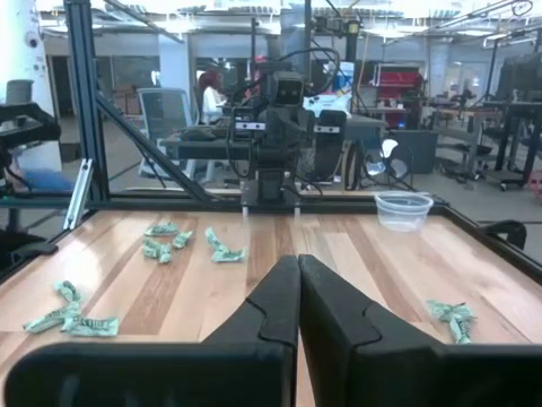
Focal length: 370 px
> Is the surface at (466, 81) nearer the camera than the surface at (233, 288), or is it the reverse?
The surface at (233, 288).
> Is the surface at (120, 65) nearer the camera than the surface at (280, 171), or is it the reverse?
The surface at (280, 171).
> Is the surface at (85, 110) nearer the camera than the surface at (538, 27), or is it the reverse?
The surface at (85, 110).
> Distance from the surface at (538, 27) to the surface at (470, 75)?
2.8 ft.
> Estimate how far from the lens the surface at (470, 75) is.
14.5 ft.
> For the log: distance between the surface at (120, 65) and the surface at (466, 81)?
13.1 ft.
